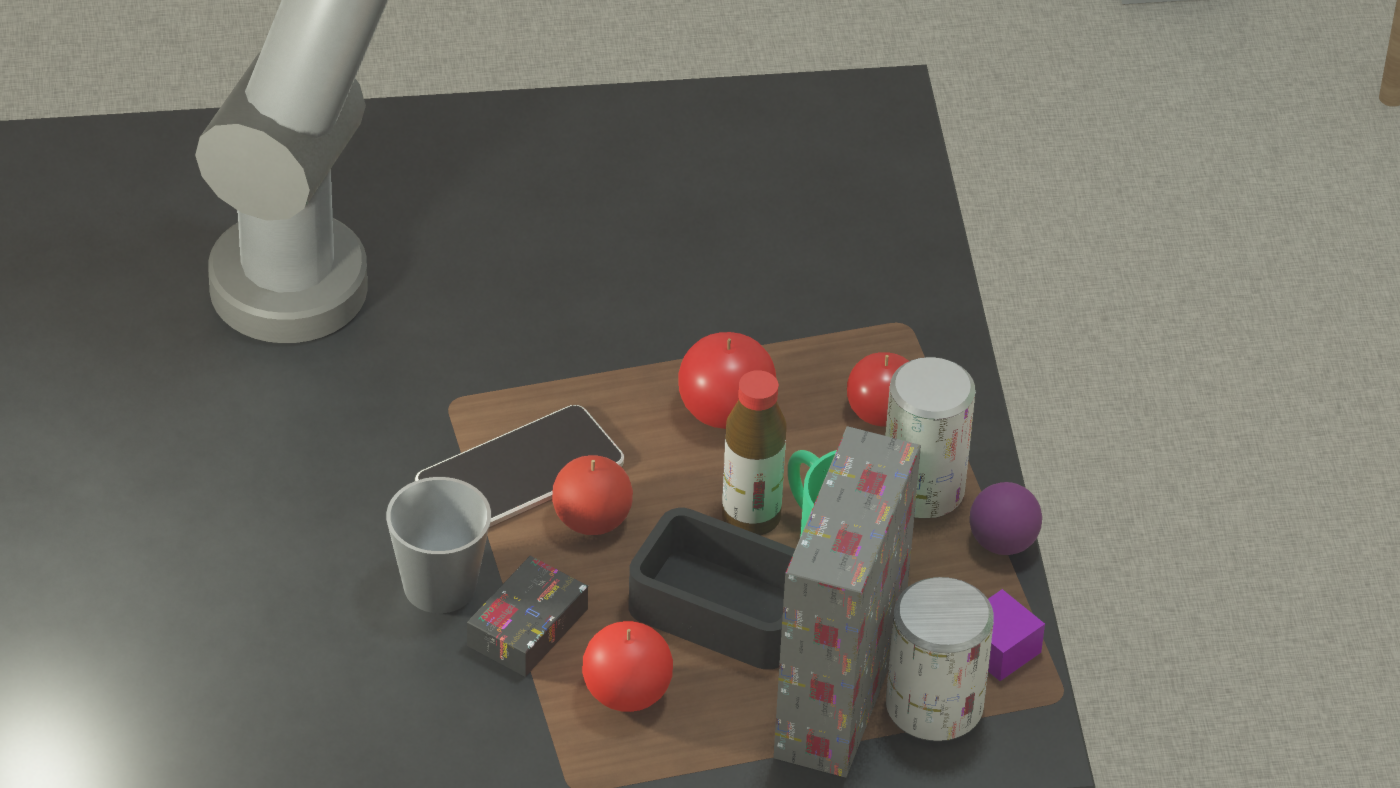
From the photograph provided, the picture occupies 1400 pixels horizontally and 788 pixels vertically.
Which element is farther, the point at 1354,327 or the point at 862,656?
the point at 1354,327

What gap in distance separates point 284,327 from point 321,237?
0.080 m

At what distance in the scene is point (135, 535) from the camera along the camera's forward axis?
11.729 ft

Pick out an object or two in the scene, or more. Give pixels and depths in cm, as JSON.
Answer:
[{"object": "block", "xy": [1012, 635], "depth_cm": 348.6}]

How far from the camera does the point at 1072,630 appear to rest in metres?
4.459

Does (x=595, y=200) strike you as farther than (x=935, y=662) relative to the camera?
Yes

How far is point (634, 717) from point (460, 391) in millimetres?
367

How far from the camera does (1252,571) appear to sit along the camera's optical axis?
4519 mm

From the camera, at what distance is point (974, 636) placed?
11.097ft

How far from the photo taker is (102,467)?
362.4 cm

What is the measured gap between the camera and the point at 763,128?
3920 millimetres

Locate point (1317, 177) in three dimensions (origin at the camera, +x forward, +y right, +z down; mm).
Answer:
(4915, 661, -232)

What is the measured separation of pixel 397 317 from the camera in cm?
374.9

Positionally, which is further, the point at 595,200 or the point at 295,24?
the point at 595,200

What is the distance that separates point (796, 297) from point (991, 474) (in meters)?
0.247

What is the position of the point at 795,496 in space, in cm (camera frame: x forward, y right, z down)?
(358.5, 7.5, 8.0)

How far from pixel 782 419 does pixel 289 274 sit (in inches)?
17.57

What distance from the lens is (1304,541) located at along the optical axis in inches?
179.08
